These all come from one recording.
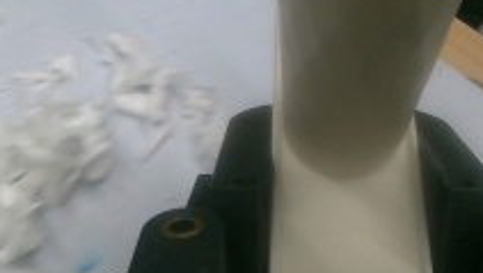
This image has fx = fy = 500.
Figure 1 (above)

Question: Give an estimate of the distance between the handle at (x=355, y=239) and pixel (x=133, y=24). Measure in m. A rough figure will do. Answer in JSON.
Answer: {"answer_m": 0.26}

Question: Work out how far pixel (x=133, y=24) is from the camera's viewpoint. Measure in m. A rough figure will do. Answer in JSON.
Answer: {"answer_m": 0.31}

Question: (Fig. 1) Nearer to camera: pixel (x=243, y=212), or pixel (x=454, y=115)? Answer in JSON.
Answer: {"answer": "pixel (x=243, y=212)"}

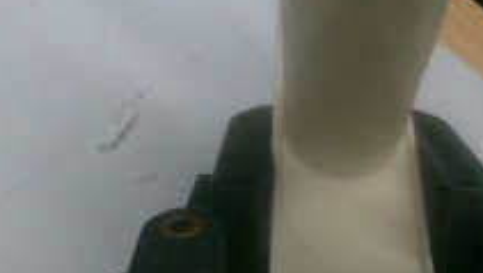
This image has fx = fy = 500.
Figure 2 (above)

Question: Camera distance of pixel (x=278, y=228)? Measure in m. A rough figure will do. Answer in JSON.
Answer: {"answer_m": 0.08}

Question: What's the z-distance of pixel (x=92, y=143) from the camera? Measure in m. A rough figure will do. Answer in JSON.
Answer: {"answer_m": 0.19}

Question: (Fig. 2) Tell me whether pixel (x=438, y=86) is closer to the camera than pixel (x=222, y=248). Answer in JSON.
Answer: {"answer": false}

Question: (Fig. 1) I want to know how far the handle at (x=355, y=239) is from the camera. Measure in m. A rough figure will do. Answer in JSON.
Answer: {"answer_m": 0.08}

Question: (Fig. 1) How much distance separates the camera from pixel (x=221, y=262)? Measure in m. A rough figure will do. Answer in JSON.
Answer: {"answer_m": 0.07}

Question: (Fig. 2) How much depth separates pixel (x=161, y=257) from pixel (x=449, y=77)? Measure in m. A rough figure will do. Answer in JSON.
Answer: {"answer_m": 0.20}

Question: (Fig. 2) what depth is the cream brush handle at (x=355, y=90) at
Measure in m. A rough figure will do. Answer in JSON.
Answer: {"answer_m": 0.08}

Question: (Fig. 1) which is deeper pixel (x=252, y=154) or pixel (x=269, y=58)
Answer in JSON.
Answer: {"answer": "pixel (x=269, y=58)"}

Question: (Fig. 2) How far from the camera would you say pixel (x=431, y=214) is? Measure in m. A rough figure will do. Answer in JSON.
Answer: {"answer_m": 0.08}

